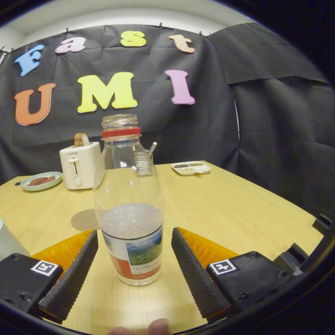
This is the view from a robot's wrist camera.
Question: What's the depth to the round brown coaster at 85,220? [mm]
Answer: 274 mm

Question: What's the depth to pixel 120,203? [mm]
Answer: 107 mm

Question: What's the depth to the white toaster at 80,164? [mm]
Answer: 439 mm

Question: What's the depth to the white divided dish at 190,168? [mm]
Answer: 620 mm

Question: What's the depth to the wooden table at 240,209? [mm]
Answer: 330 mm

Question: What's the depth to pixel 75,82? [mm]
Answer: 663 mm

